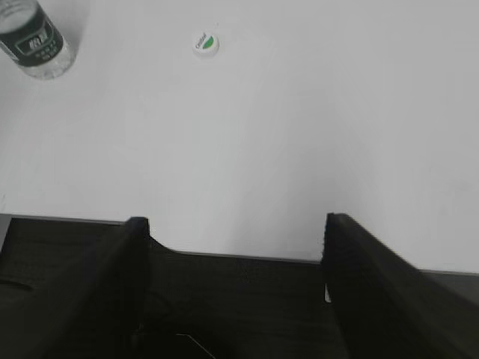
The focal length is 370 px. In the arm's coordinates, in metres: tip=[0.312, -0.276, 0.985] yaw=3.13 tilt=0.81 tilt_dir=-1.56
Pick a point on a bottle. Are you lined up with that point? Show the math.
Bottle: pixel (34, 42)
Going straight down, the gripper lands at: (238, 304)
Gap right in the picture ≈ -0.209 m
Gap up in the picture ≈ 0.241 m
Picture right, in the arm's axes = (cos(yaw), sin(yaw)) = (cos(3.13), sin(3.13)) = (-1.000, 0.012)
Picture up, in the arm's axes = (-sin(yaw), cos(yaw)) = (-0.012, -1.000)
Move = gap right · picture right + gap up · picture up = -0.209 · (-1.000, 0.012) + 0.241 · (-0.012, -1.000) = (0.206, -0.244) m
Goal = tip + move = (0.312, -0.276) + (0.206, -0.244) = (0.518, -0.520) m
Length of the move = √(0.206² + (-0.244)²) = 0.319 m
Lined up (within 0.02 m)? 0.319 ≥ 0.02, so no
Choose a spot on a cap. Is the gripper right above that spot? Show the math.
Cap: pixel (206, 43)
Going straight down, the gripper lands at: (238, 304)
Gap right in the picture ≈ -0.035 m
Gap up in the picture ≈ 0.269 m
Picture right, in the arm's axes = (cos(yaw), sin(yaw)) = (cos(3.13), sin(3.13)) = (-1.000, 0.012)
Picture up, in the arm's axes = (-sin(yaw), cos(yaw)) = (-0.012, -1.000)
Move = gap right · picture right + gap up · picture up = -0.035 · (-1.000, 0.012) + 0.269 · (-0.012, -1.000) = (0.032, -0.269) m
Goal = tip + move = (0.312, -0.276) + (0.032, -0.269) = (0.344, -0.545) m
Length of the move = √(0.032² + (-0.269)²) = 0.271 m
Lined up (within 0.02 m)? 0.271 ≥ 0.02, so no
